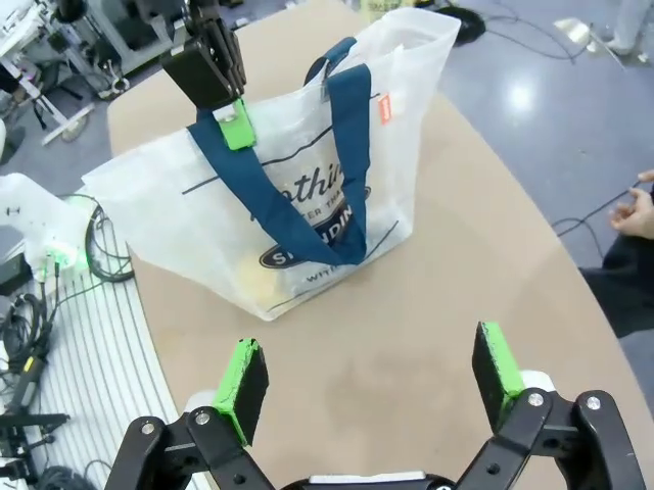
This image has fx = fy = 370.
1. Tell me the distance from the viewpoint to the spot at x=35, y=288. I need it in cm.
57.2 cm
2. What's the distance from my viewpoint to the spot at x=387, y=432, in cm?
35.0 cm
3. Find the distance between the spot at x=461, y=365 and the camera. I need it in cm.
36.3 cm
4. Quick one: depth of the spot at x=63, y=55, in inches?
39.3 in
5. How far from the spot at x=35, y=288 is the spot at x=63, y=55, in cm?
100.7 cm
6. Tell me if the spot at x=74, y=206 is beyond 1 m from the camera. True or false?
False
